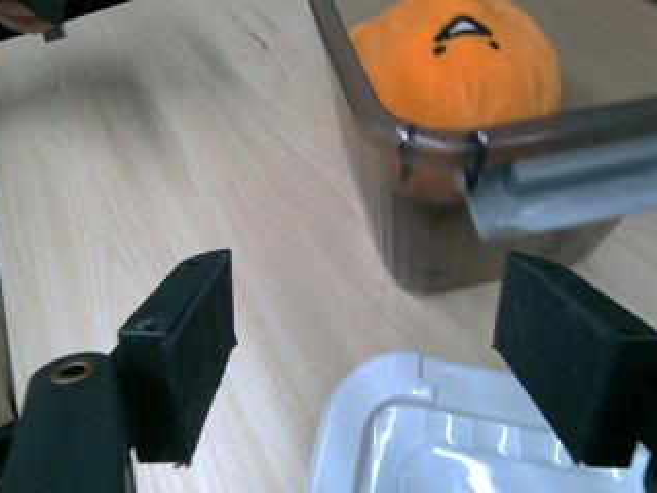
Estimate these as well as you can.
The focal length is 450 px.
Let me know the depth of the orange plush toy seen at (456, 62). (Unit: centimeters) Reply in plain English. The orange plush toy seen at (456, 62) appears at a camera distance of 21.0 centimeters.
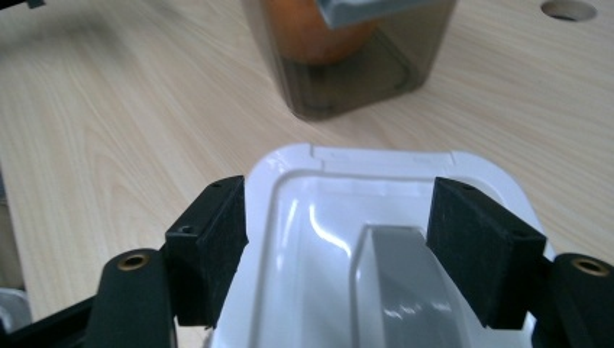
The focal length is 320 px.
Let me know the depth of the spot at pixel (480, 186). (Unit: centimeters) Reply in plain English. The spot at pixel (480, 186) appears at a camera distance of 19.5 centimeters.
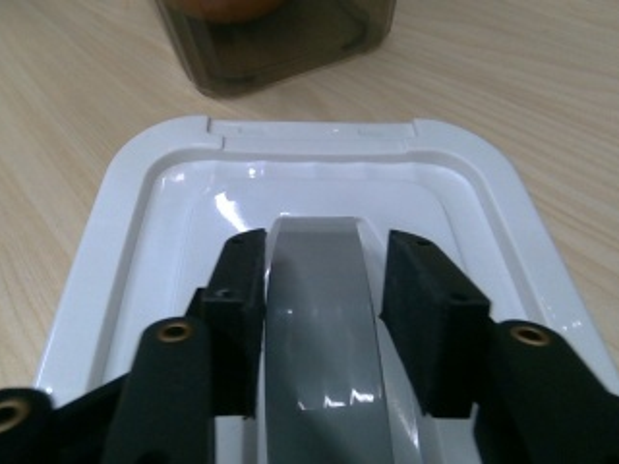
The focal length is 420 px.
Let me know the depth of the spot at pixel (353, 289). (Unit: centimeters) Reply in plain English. The spot at pixel (353, 289) appears at a camera distance of 9.1 centimeters.
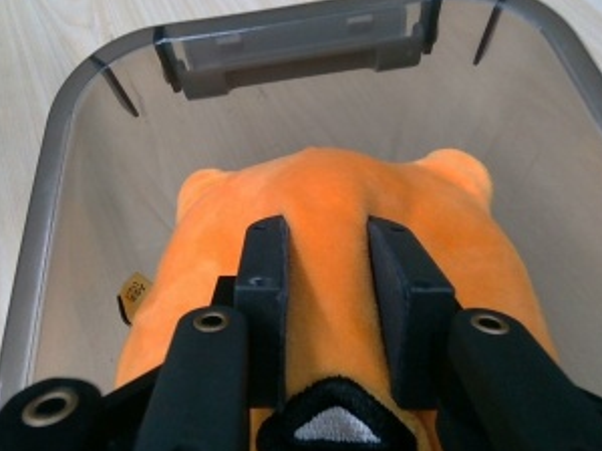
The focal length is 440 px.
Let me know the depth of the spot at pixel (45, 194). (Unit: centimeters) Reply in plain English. The spot at pixel (45, 194) appears at a camera distance of 12.1 centimeters.
